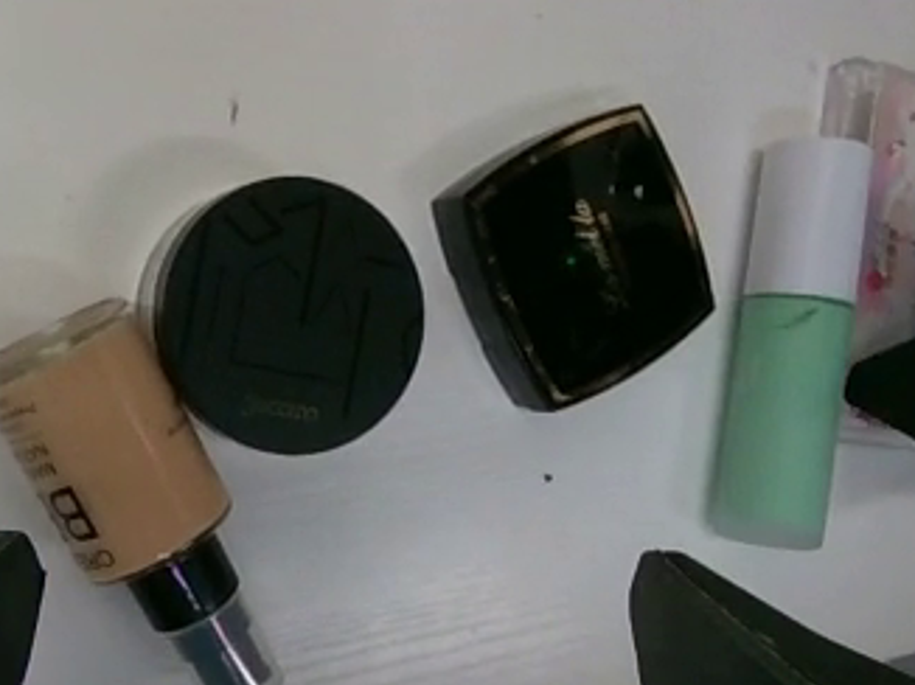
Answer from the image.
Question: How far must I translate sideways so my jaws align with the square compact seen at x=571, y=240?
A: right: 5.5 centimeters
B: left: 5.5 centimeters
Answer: A

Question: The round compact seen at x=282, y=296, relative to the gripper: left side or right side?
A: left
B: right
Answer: A

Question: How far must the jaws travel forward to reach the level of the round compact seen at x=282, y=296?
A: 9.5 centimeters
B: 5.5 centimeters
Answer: A

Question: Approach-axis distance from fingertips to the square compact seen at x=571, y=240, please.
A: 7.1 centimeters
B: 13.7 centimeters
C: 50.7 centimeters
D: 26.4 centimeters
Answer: B

